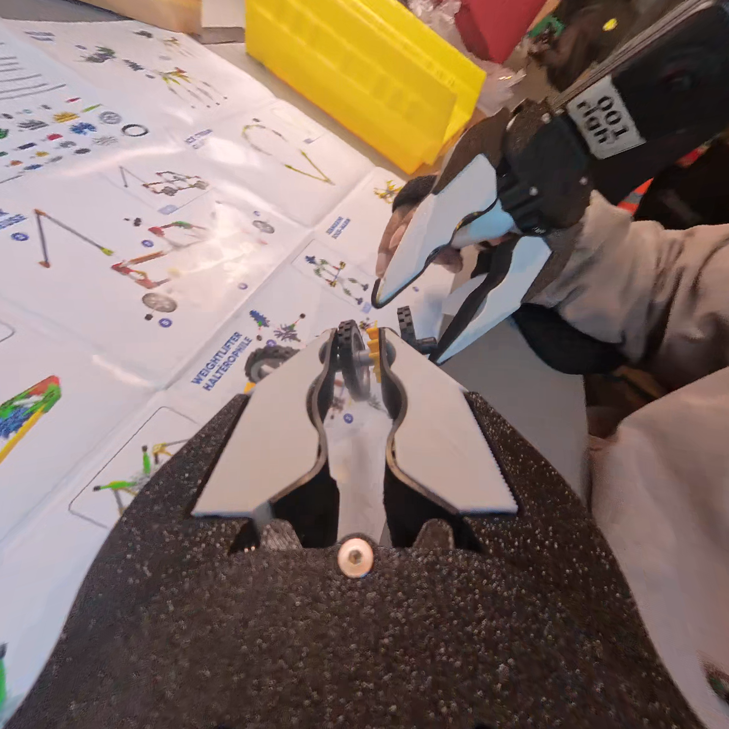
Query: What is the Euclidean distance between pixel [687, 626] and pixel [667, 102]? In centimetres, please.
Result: 26.9 cm
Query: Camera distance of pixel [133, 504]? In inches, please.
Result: 2.6 in
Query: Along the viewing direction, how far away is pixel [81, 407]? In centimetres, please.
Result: 14.6 cm
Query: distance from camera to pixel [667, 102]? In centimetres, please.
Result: 13.7 cm
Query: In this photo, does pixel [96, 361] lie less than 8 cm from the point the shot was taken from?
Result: no
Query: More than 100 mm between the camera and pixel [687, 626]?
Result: yes
